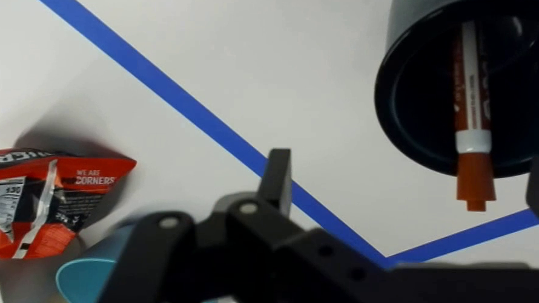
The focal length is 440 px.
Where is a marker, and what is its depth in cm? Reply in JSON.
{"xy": [472, 120], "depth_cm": 22.5}
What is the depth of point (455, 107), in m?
0.23
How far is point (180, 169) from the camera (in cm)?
42.1
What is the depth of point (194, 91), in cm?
35.4
